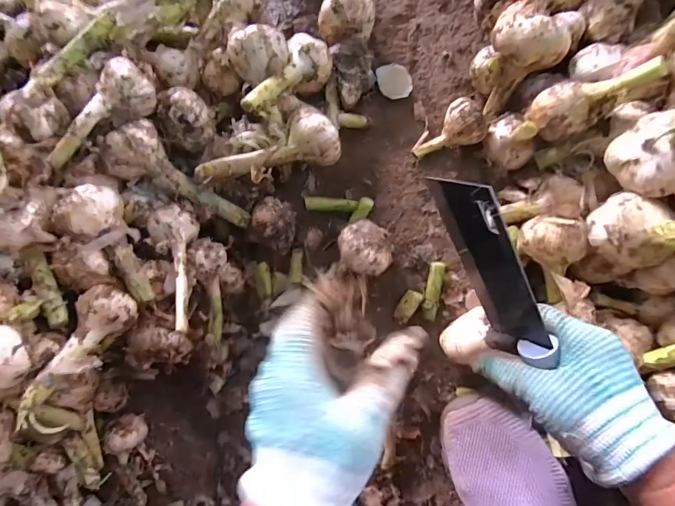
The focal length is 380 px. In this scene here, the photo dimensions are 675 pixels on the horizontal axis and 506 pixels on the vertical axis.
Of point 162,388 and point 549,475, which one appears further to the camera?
point 162,388

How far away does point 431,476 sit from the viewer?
1.277 feet

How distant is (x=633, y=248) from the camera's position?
294mm

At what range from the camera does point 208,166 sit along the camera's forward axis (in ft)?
1.140

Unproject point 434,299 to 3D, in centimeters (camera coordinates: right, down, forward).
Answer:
(9.8, 4.8, 38.9)

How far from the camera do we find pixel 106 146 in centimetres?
32.6

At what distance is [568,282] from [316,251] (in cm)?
23.8

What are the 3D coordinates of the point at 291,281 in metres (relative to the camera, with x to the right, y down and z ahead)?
(-0.051, 0.031, 0.418)

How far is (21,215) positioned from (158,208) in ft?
0.329

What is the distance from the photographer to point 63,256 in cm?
32.0

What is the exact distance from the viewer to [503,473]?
33.6cm

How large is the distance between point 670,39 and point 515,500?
14.95 inches

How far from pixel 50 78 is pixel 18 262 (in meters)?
0.160

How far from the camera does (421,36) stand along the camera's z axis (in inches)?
16.60

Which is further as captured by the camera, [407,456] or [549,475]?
[407,456]

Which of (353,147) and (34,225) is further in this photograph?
(353,147)

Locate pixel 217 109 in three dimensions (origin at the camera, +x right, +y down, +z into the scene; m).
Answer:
(-0.123, -0.147, 0.390)

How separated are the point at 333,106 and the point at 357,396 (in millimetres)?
306

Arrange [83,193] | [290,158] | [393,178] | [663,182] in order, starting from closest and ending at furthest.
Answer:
1. [663,182]
2. [83,193]
3. [290,158]
4. [393,178]

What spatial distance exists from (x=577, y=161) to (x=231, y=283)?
1.145ft

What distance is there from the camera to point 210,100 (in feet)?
1.358

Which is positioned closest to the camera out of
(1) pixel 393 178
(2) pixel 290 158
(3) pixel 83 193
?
(3) pixel 83 193

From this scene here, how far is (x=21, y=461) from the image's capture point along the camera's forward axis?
1.119 ft
